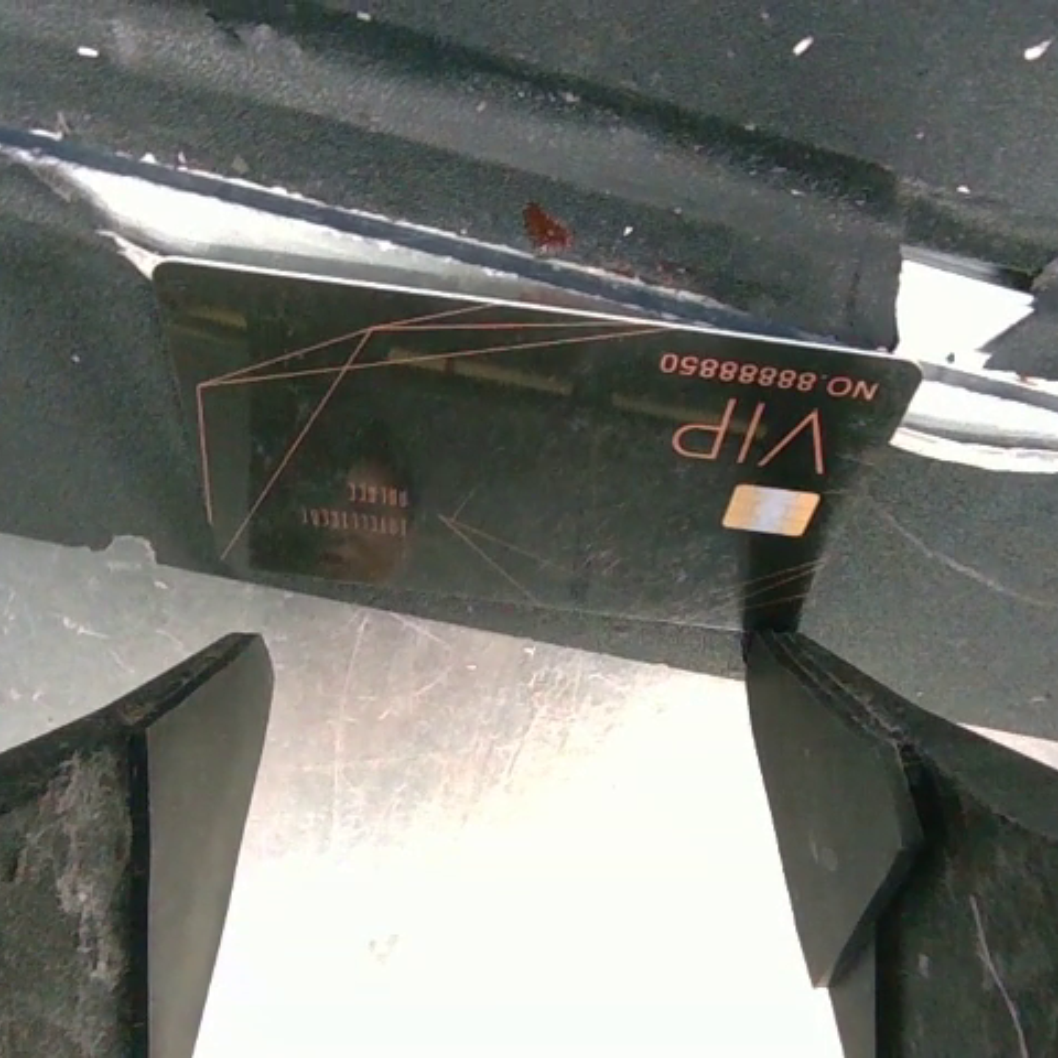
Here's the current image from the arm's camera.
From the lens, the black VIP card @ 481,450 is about 0.12 m away.
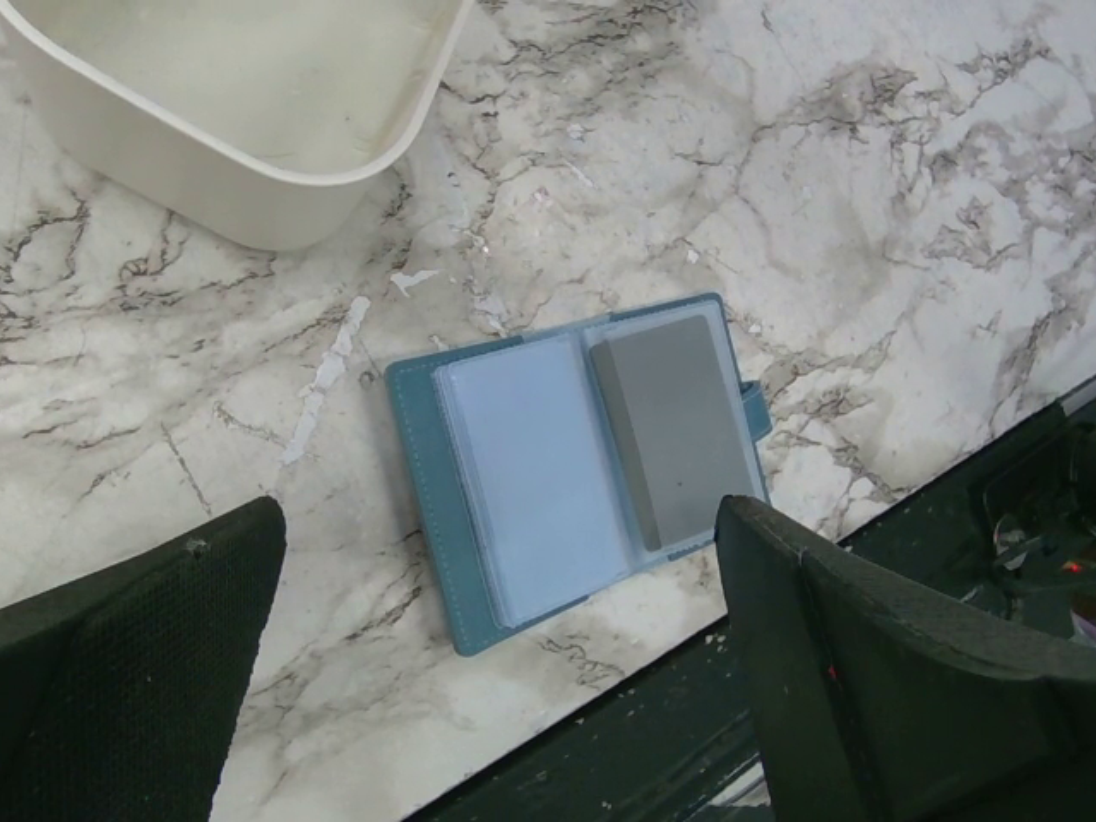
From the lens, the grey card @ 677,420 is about 0.30 m away.
